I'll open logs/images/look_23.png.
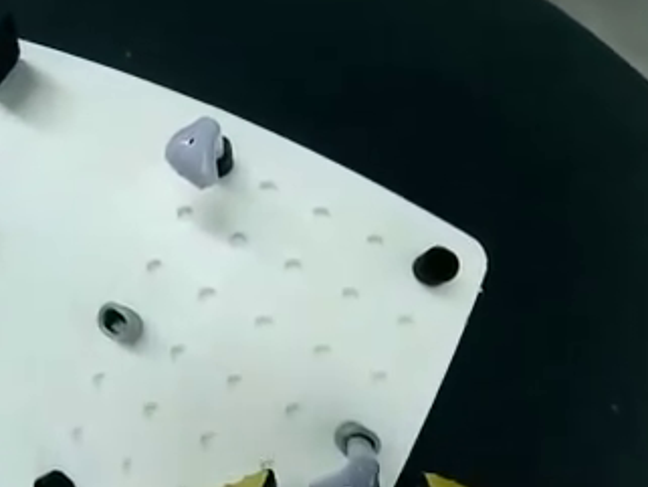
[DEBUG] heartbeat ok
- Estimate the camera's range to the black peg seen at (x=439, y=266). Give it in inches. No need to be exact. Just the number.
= 5
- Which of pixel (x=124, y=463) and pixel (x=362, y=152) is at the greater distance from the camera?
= pixel (x=362, y=152)
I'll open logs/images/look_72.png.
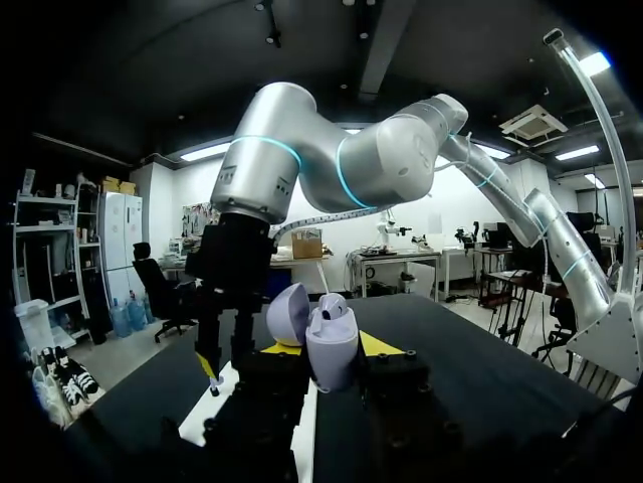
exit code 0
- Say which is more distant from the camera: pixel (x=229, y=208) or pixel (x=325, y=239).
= pixel (x=325, y=239)
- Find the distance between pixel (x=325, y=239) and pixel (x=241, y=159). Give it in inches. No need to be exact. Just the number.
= 114
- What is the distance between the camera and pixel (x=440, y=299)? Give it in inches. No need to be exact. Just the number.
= 111
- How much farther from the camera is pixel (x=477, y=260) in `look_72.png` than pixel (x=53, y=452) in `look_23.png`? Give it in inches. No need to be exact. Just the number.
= 115
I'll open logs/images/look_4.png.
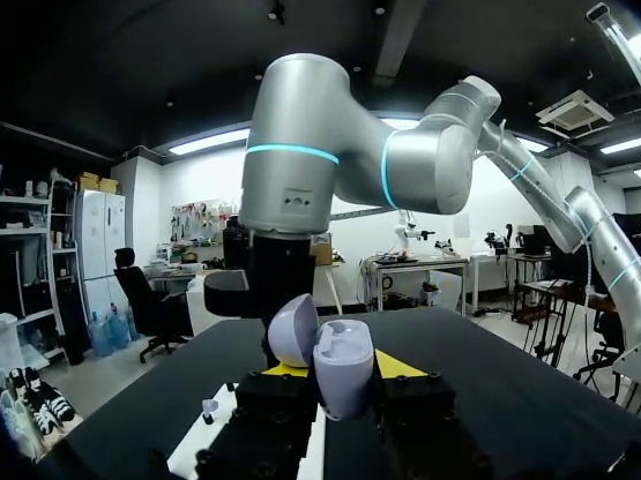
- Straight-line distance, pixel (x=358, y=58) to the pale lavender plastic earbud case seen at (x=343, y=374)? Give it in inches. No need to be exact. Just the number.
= 131
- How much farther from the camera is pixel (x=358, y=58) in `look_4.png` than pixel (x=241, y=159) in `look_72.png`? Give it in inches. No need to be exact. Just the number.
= 88
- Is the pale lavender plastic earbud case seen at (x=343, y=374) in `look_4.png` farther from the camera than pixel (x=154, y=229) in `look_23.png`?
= no
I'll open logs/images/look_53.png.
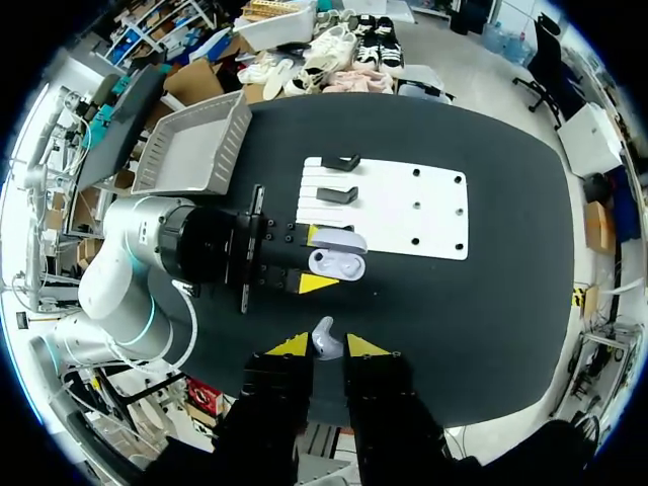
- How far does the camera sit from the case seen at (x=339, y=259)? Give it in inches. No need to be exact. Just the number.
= 7
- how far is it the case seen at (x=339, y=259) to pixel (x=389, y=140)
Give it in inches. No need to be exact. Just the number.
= 12
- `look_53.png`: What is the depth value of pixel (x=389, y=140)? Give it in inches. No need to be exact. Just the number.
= 14
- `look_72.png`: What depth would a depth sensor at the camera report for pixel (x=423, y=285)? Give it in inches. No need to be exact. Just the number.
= 115
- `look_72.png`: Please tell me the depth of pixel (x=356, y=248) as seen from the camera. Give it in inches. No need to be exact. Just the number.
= 121
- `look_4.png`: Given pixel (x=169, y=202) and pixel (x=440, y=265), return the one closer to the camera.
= pixel (x=440, y=265)
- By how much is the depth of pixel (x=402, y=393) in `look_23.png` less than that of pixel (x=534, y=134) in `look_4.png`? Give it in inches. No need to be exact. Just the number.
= 97
